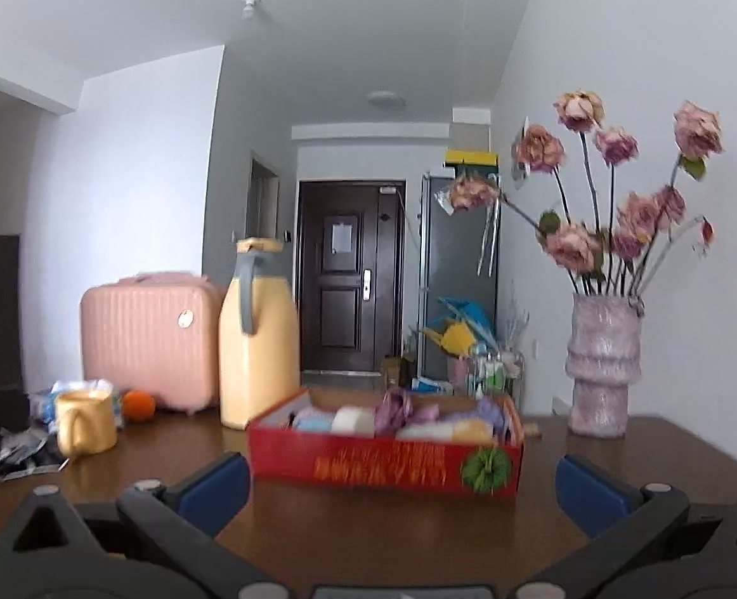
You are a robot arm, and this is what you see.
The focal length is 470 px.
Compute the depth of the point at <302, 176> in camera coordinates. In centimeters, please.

510.8

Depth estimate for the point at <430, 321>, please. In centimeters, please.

331.0

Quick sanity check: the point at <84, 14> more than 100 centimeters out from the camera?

Yes

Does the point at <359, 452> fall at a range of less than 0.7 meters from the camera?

Yes

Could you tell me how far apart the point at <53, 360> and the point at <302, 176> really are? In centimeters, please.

320.5

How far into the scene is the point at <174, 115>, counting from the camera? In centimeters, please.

296.7

